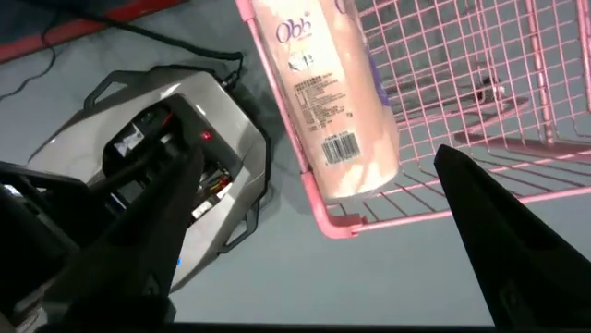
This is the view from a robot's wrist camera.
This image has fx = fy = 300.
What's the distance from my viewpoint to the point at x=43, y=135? ~41.0 in
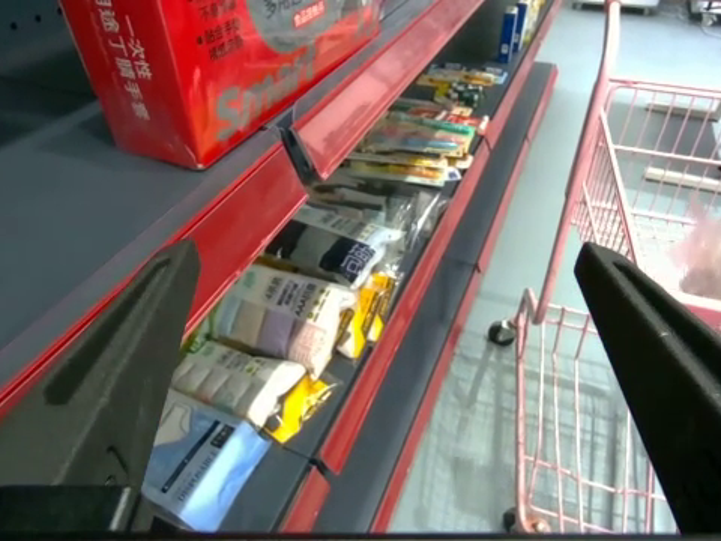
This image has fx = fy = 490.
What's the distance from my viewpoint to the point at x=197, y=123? ~9.8 in
